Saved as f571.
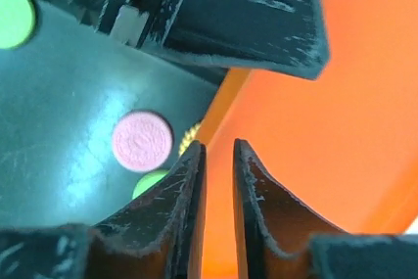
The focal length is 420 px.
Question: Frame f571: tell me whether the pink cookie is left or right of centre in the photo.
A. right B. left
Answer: B. left

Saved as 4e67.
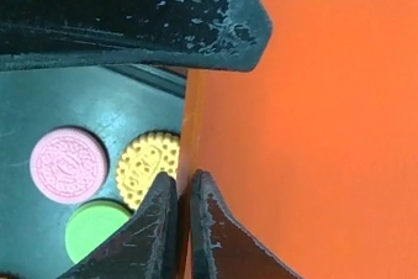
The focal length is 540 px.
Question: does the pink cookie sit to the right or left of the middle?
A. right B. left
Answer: B. left

